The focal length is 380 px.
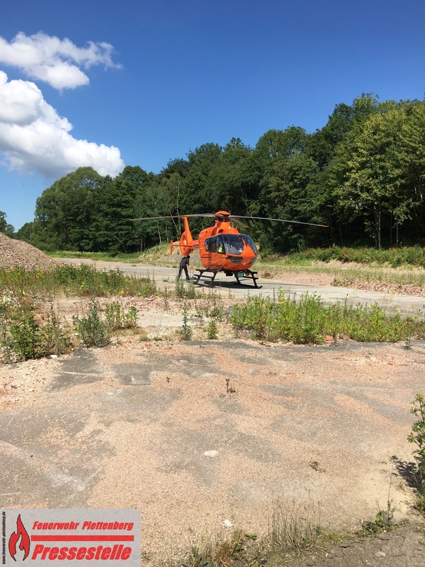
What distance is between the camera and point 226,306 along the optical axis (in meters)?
11.1

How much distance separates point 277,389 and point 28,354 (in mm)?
3864

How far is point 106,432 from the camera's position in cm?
368

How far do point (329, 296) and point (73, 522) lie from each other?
39.9ft

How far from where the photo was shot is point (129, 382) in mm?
4965

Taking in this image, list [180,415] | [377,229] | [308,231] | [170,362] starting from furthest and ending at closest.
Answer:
[308,231], [377,229], [170,362], [180,415]

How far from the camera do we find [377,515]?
2.61m

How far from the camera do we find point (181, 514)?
2.62m

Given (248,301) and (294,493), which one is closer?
(294,493)

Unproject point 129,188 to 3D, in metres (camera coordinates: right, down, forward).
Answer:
(-15.77, -17.95, 71.12)

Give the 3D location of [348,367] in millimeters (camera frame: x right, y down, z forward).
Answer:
(2052, 1268, 5672)

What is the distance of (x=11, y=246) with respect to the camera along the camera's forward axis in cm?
1930

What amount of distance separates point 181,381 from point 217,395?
2.18ft

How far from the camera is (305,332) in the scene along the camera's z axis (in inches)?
279

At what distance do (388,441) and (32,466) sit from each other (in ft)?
10.5

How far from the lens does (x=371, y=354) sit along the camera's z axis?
628 centimetres

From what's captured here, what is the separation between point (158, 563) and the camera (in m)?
2.27

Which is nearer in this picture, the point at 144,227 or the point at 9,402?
the point at 9,402

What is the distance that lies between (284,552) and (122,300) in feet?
32.5

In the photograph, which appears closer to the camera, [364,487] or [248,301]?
[364,487]

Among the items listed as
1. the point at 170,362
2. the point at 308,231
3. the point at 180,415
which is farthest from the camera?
the point at 308,231

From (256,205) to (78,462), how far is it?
164ft

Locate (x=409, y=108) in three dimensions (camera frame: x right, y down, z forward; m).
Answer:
(21.36, -19.02, 40.81)
